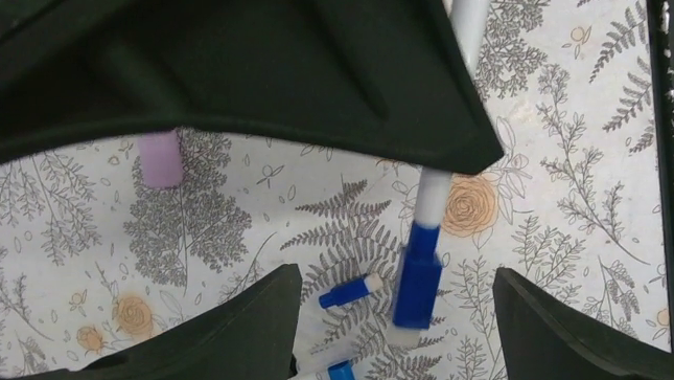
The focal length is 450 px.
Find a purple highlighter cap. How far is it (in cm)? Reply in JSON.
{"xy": [158, 144], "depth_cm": 27.5}
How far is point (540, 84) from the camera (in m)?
0.260
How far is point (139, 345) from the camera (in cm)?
8.3
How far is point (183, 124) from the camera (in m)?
0.091
